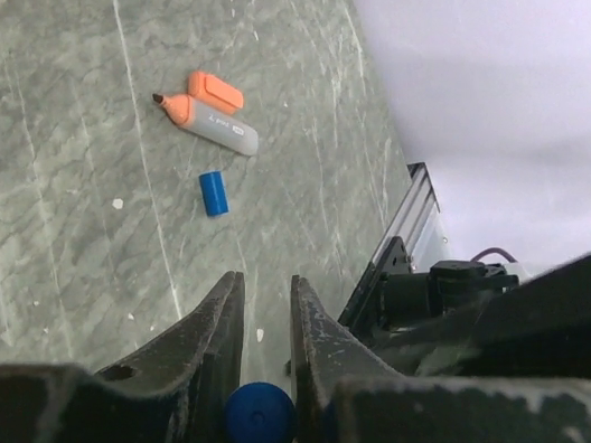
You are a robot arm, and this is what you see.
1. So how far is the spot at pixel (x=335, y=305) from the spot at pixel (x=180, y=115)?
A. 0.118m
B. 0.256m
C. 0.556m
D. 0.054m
B
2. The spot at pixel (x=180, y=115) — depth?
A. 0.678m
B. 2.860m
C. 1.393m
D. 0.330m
D
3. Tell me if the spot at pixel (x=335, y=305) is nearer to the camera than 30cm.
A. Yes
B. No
B
